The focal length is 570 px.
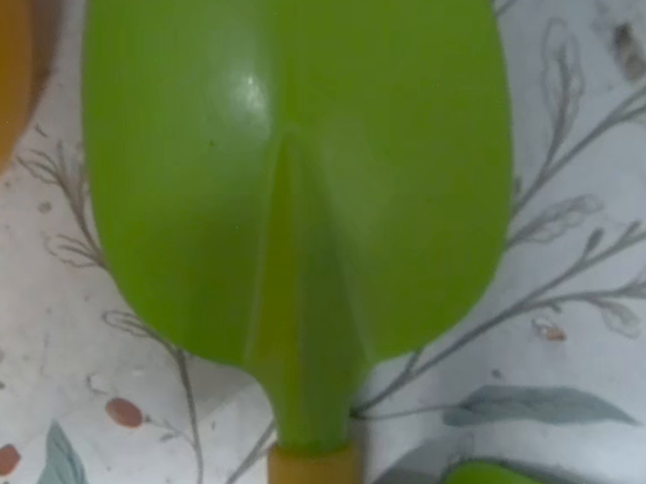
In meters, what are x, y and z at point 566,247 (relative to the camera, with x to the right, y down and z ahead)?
(0.044, 0.001, 0.107)

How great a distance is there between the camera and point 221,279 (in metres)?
0.099

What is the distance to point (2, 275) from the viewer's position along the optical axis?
0.369 ft

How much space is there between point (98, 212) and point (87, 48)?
0.026 metres

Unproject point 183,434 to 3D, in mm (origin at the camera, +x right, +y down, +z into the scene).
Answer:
(-30, 38, 116)

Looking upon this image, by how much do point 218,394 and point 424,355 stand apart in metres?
0.042

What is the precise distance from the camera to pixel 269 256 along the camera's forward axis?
0.096 metres

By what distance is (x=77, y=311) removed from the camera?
4.45 inches

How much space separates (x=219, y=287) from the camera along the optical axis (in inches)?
3.92

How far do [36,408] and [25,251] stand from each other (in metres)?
0.032

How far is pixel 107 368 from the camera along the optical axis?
0.115 m

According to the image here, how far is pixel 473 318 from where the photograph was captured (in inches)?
4.32

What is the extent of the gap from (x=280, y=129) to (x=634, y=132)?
0.201 feet

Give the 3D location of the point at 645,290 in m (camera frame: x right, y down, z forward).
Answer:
(0.058, 0.008, 0.108)

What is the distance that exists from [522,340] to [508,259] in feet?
0.049

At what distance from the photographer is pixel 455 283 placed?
0.103 m

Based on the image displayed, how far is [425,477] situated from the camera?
0.379ft

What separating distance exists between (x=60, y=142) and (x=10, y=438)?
0.061 metres
